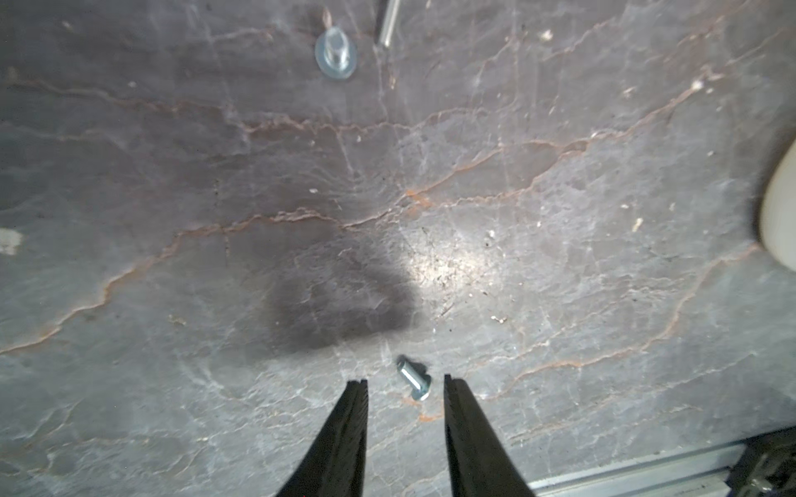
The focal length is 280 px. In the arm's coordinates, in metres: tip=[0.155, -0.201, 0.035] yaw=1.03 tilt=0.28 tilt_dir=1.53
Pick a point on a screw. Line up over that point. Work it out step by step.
Screw: pixel (418, 380)
Where the gripper would land: (387, 350)
Error right in the picture ≈ 0.013 m
Error up in the picture ≈ -0.016 m
Picture right, in the arm's axes = (cos(yaw), sin(yaw)) = (cos(1.03), sin(1.03)) = (0.515, 0.857)
Picture up, in the arm's axes = (-sin(yaw), cos(yaw)) = (-0.857, 0.515)
Move = error right × picture right + error up × picture up = 0.013 × (0.515, 0.857) + (-0.016) × (-0.857, 0.515) = (0.020, 0.003) m
New position = tip + move = (0.155, -0.201) + (0.020, 0.003) = (0.175, -0.198) m
Distance to move = √(0.020² + 0.003²) = 0.02022 m
Lined up before the move (within 0.02 m)? 0.02022 ≥ 0.02, so no
